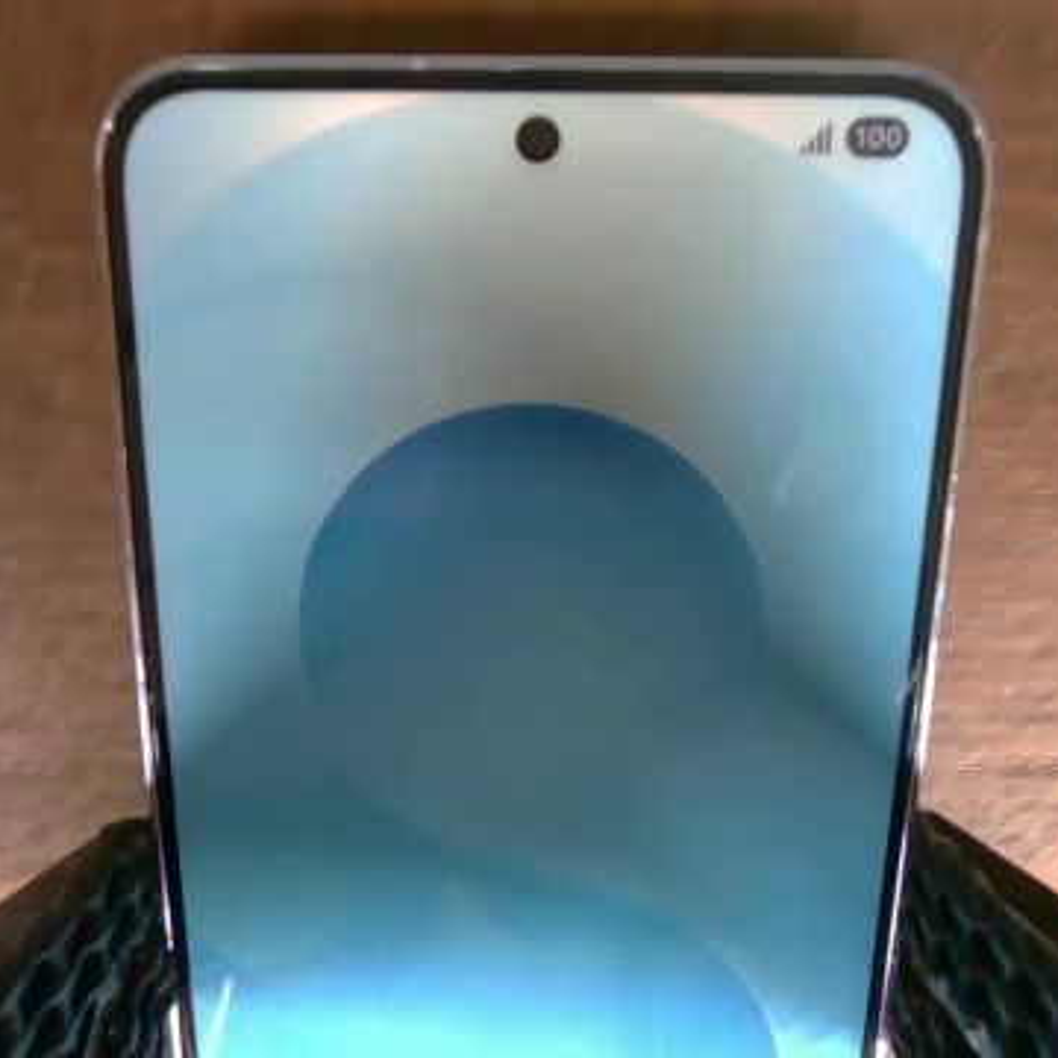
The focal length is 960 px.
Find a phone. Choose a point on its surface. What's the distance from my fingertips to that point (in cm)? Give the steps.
Where the fingertips would meet: at (527, 867), depth: about 9.5 cm
Phone: at (545, 298), depth: about 7.7 cm
Forward = object depth - fingertip depth = 7.7 - 9.5 = -1.8 cm
Right of the fingertips: about 0.2 cm
Down from the fingertips: about -5.2 cm
Distance = sqrt(forward^2 + right^2 + down^2) = sqrt((-1.8)^2 + 0.2^2 + (-5.2)^2) = 5.5 cm
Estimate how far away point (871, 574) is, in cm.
8.2
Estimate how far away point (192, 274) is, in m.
0.076
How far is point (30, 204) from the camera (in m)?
0.084
